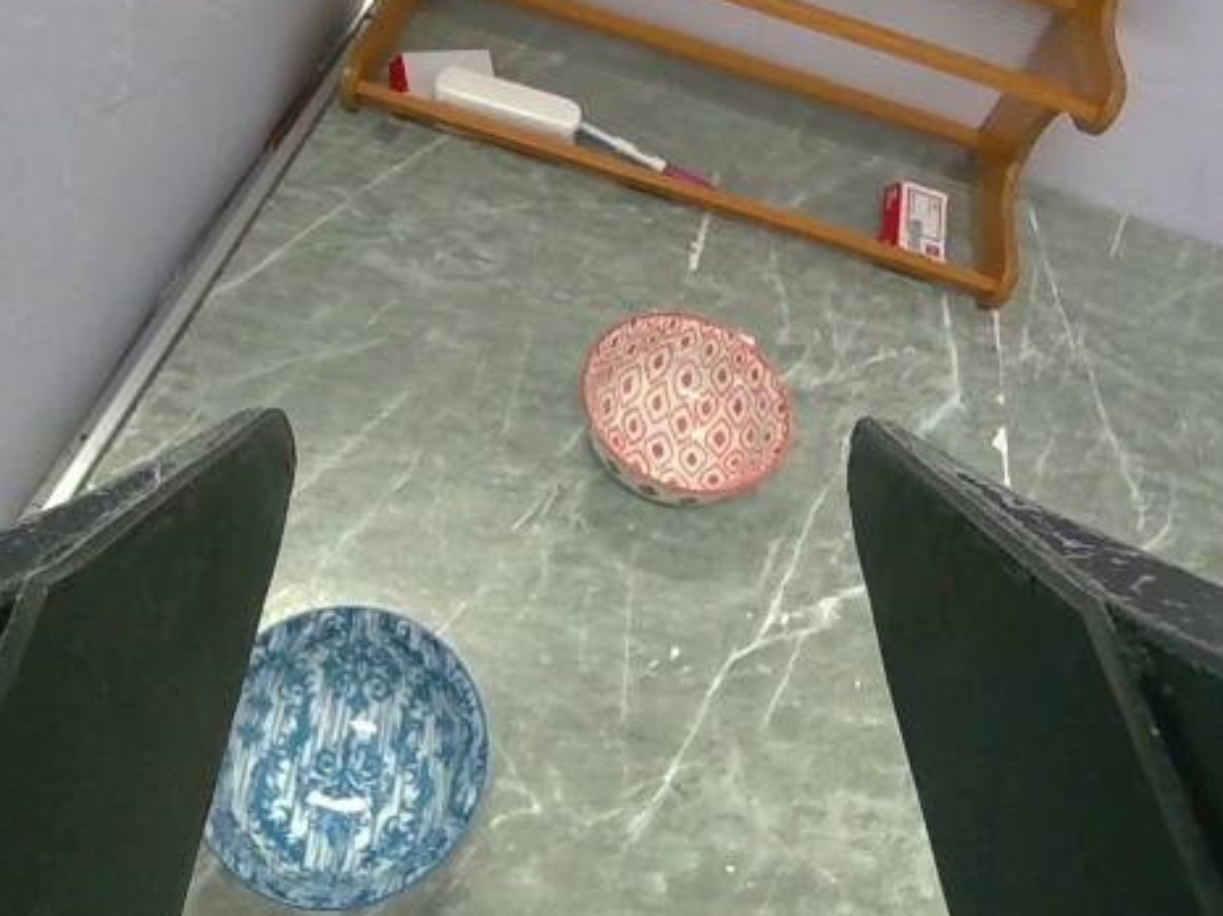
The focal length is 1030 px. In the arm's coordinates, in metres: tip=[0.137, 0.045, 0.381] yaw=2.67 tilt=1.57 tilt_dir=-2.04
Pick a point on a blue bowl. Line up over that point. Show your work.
Blue bowl: at (353, 775)
Spot straight below the gripper: (392, 886)
Gap right in the image ≈ -0.019 m
Gap up in the image ≈ 0.052 m
Image right, in the arm's axes = (cos(yaw), sin(yaw)) = (cos(2.67), sin(2.67)) = (-0.891, 0.454)
Image up, in the arm's axes = (-sin(yaw), cos(yaw)) = (-0.454, -0.891)
Move = gap right × image right + gap up × image up = -0.019 × (-0.891, 0.454) + 0.052 × (-0.454, -0.891) = (-0.007, -0.055) m
Goal = tip + move = (0.137, 0.045) + (-0.007, -0.055) = (0.130, -0.010) m
Distance to move = √((-0.007)² + (-0.055)²) = 0.055 m
Lined up before moving (within 0.02 m)? 0.055 ≥ 0.02, so no
